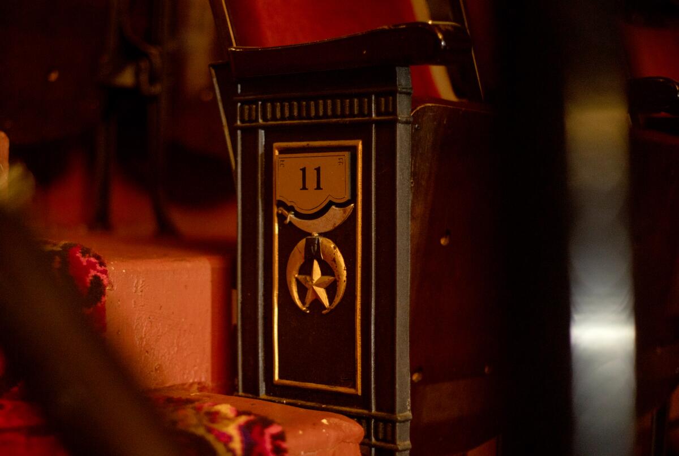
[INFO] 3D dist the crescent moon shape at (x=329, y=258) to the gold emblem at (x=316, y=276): 0.03 m
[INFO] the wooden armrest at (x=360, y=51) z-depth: 1.67 m
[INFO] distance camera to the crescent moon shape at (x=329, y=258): 1.76 m
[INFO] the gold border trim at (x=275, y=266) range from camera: 1.82 m
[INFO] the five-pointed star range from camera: 1.77 m
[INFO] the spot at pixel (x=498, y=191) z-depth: 2.00 m
